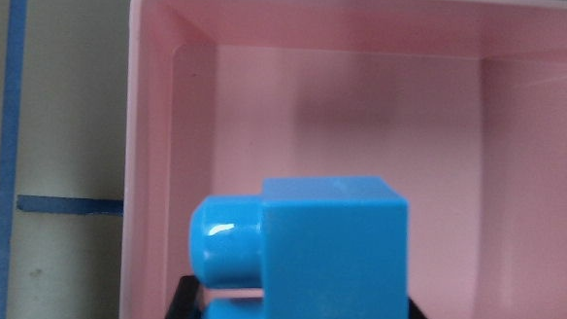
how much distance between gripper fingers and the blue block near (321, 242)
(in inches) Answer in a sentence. The fingertips are 2.1 inches from the blue block near (321, 242).
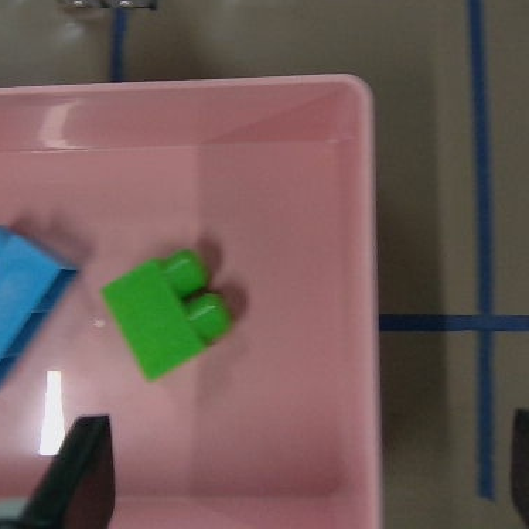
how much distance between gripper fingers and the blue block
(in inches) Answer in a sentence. The fingertips are 11.2 inches from the blue block.
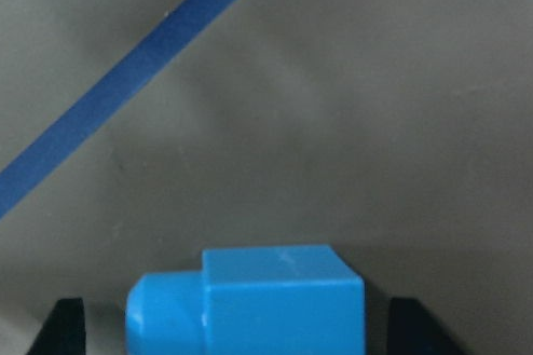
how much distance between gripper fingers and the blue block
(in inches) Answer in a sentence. The fingertips are 1.8 inches from the blue block.
